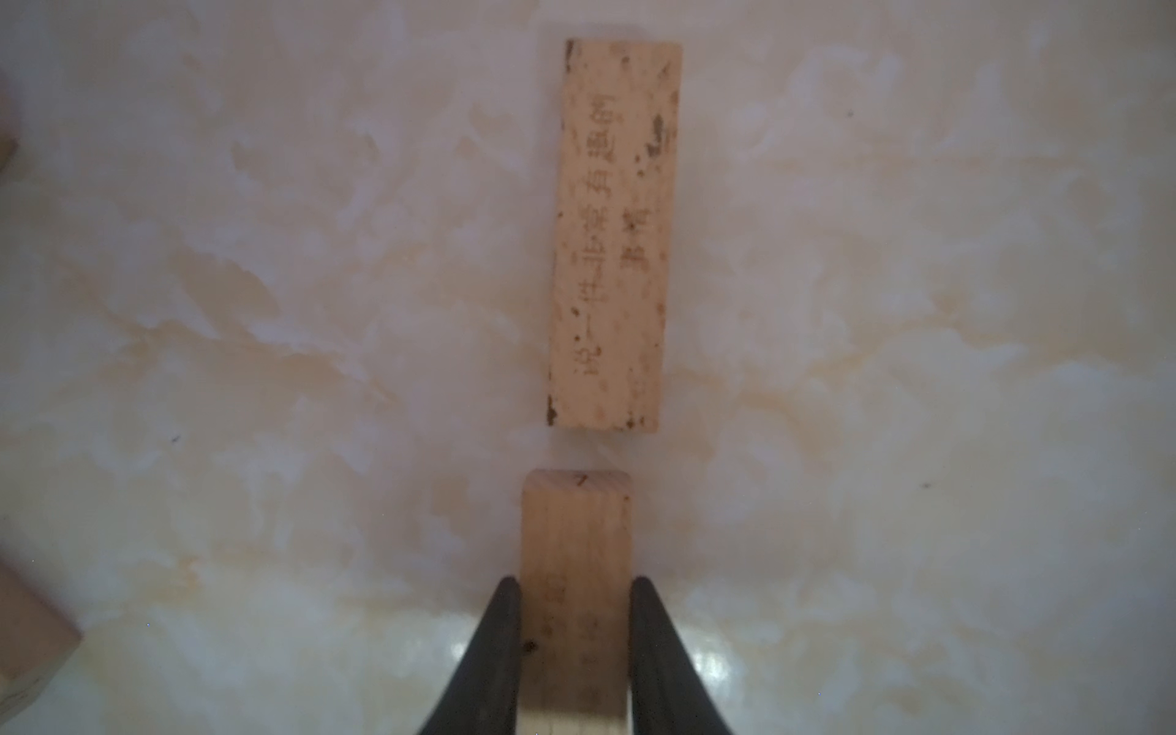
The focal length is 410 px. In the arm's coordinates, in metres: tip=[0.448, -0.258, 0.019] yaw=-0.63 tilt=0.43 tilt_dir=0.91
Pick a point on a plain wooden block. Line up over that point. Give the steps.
Plain wooden block: at (577, 528)
Where the gripper would land: (576, 597)
Offset right in the picture ~ 0.000 m
Offset up in the picture ~ 0.020 m
Picture right, in the arm's axes = (cos(yaw), sin(yaw)) = (cos(-0.63), sin(-0.63)) = (0.808, -0.589)
Picture up, in the arm's axes = (-sin(yaw), cos(yaw)) = (0.589, 0.808)
Move = offset right * picture right + offset up * picture up = 0.000 * (0.808, -0.589) + 0.020 * (0.589, 0.808) = (0.012, 0.016) m
New position = tip + move = (0.448, -0.258) + (0.012, 0.016) = (0.460, -0.242) m
Length of the move = sqrt(0.012**2 + 0.016**2) = 0.02000 m
Lined up before moving (within 0.02 m)? 0.02000 >= 0.02, so no
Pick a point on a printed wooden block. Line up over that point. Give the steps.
Printed wooden block: at (610, 234)
Where the gripper would land: (576, 597)
Offset right in the picture ~ 0.008 m
Offset up in the picture ~ 0.076 m
Picture right, in the arm's axes = (cos(yaw), sin(yaw)) = (cos(-0.63), sin(-0.63)) = (0.808, -0.589)
Picture up, in the arm's axes = (-sin(yaw), cos(yaw)) = (0.589, 0.808)
Move = offset right * picture right + offset up * picture up = 0.008 * (0.808, -0.589) + 0.076 * (0.589, 0.808) = (0.051, 0.057) m
New position = tip + move = (0.448, -0.258) + (0.051, 0.057) = (0.499, -0.201) m
Length of the move = sqrt(0.051**2 + 0.057**2) = 0.076 m
Lined up before moving (within 0.02 m)? 0.076 >= 0.02, so no
